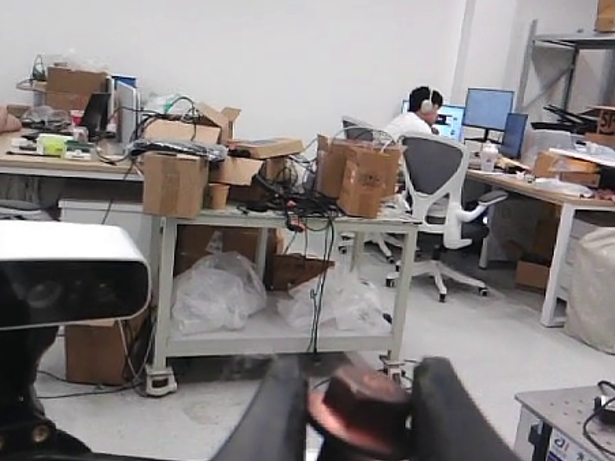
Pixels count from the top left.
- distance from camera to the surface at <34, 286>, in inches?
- 6.9 in from the camera.
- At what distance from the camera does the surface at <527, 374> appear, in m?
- Somewhere near 2.913 m.
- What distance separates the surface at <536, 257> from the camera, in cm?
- I'd estimate 416.0 cm.
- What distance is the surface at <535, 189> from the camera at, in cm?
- Roughly 357.3 cm.
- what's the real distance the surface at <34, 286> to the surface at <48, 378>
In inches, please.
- 103.5 in or so.
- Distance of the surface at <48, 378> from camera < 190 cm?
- no
